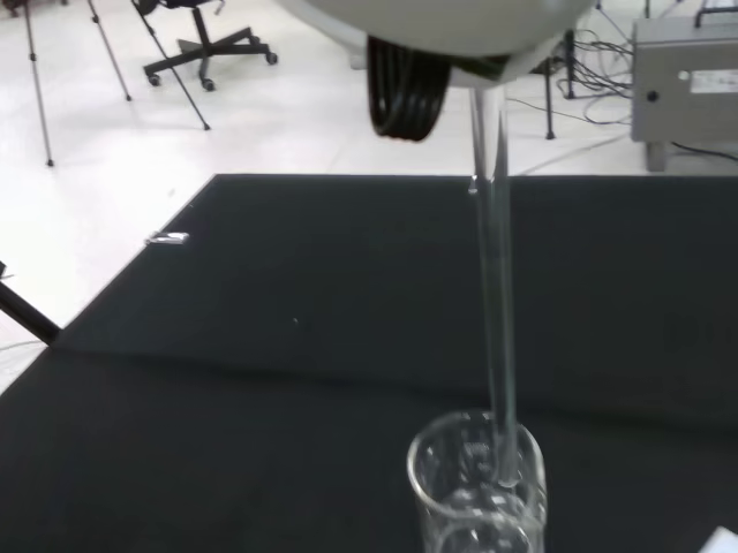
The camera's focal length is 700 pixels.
In terms of distance from the camera, does the surface at (25, 65) exceed the surface at (330, 408)? Reply YES or NO. Answer: YES
Work out how far the surface at (378, 318) is from the camera's viewpoint. Answer: roughly 61.6cm
Estimate the camera's range to the surface at (204, 245). Answer: roughly 76.3cm
how far away is the surface at (644, 441) from the camera in this shot Answer: roughly 47.0cm
distance the surface at (644, 441) and the surface at (204, 245) Answer: roughly 48.7cm
Where along the depth axis is the surface at (639, 404), counting from the camera? Answer: roughly 49.6cm
How far away does the surface at (603, 398) sit from the point where this was shot? Answer: roughly 50.6cm
For the log: distance between the surface at (25, 65) and the surface at (330, 408)? Answer: roughly 428.7cm
